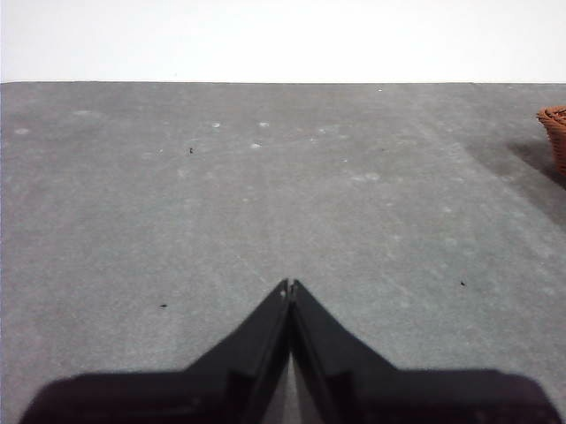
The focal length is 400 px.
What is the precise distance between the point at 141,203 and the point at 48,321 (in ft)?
0.463

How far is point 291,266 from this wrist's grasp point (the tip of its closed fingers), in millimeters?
179

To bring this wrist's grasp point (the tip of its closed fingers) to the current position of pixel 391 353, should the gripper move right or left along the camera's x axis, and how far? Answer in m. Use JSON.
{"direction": "right", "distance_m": 0.063}

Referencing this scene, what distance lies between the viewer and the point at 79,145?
0.468 metres

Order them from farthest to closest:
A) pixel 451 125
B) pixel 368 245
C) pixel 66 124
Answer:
pixel 451 125, pixel 66 124, pixel 368 245

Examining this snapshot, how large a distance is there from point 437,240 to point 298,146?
216mm

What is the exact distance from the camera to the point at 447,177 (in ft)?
1.462

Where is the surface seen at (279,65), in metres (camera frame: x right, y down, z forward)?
(-0.018, -0.253, 0.691)

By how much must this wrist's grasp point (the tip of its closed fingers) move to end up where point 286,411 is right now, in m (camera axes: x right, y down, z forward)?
(-0.001, 0.079, 0.082)

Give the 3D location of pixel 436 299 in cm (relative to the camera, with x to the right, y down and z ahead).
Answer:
(10.5, 6.2, 29.0)

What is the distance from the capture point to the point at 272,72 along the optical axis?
696 millimetres

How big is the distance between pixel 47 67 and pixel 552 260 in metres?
0.730

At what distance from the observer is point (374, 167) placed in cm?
45.8

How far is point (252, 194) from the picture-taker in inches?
15.59

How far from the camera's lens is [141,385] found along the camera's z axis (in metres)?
0.055

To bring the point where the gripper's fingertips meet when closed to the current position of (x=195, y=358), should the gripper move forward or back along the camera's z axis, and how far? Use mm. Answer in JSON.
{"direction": "forward", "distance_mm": 106}

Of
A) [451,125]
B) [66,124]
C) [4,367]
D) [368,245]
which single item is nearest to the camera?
[4,367]

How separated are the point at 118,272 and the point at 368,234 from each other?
0.203 metres

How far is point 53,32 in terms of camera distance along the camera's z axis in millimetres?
616

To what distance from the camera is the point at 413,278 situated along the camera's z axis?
1.003 ft

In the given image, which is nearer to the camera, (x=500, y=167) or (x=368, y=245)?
(x=368, y=245)

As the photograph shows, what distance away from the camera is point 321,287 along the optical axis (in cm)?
29.3

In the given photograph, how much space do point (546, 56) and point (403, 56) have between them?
0.279 meters

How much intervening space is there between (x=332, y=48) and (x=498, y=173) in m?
0.368

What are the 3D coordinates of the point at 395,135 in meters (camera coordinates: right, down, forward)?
(0.141, -0.103, 0.535)

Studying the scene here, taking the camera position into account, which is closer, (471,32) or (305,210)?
(305,210)

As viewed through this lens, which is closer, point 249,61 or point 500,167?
point 500,167
